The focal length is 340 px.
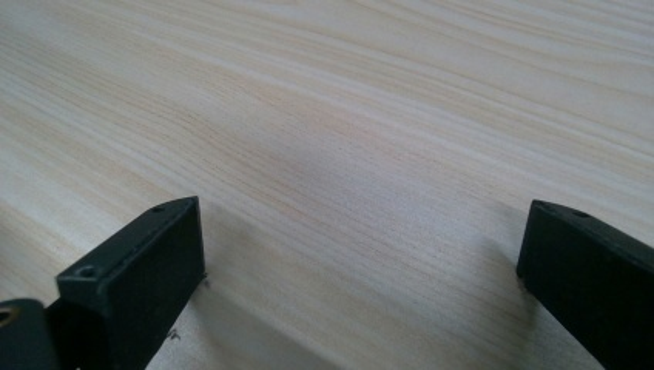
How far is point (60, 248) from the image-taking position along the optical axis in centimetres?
10.3

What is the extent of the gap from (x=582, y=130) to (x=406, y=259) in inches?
3.34

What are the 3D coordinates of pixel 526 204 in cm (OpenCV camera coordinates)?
(6.6, 0.6, 11.0)

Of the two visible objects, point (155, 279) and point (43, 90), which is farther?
point (43, 90)

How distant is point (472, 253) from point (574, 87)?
8.6cm

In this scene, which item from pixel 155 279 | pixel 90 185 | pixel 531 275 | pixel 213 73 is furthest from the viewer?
pixel 213 73

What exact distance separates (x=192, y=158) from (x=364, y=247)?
0.067 m

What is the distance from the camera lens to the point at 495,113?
0.127 m

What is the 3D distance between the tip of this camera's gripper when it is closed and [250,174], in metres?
0.036

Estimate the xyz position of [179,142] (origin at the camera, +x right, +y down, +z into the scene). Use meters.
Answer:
(-0.053, -0.015, 0.121)

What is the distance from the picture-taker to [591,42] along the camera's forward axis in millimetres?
144

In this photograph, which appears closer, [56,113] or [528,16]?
[56,113]

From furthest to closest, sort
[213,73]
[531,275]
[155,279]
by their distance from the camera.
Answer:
[213,73]
[531,275]
[155,279]

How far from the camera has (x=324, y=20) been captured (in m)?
0.150

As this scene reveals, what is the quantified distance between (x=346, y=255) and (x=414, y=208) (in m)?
0.027

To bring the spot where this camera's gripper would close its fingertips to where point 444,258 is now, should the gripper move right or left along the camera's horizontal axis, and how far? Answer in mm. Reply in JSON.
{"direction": "right", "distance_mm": 27}

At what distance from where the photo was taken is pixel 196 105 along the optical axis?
12.8cm

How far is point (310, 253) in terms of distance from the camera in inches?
4.04

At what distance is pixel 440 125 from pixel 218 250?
0.292ft

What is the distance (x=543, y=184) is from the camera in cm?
11.3

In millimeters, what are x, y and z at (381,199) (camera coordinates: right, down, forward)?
(18, 5, 111)

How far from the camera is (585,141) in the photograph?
0.396 ft

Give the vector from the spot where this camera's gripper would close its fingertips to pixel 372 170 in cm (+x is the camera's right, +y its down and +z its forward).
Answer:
(0.7, -1.1, 0.3)

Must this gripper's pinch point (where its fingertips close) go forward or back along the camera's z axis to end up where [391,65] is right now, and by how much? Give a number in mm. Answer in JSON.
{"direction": "forward", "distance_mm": 25}

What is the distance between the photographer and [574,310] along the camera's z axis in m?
0.069

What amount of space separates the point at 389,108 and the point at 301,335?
85 mm

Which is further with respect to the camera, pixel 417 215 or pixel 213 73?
pixel 213 73
